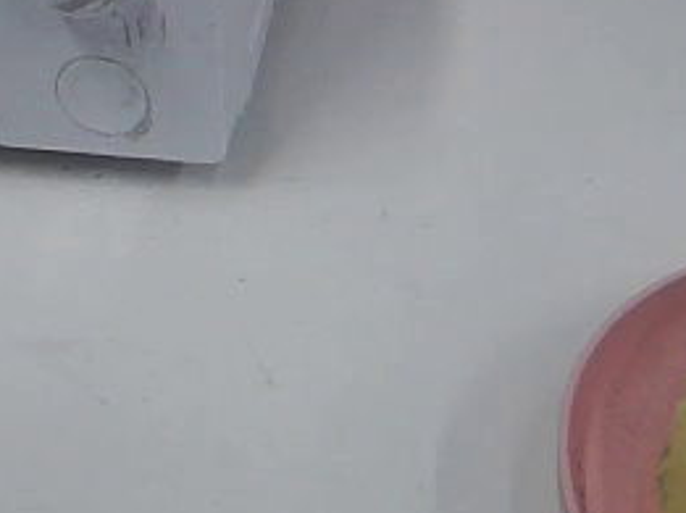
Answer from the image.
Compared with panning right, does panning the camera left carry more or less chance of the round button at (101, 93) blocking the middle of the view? More
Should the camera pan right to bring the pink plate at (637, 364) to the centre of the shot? Yes
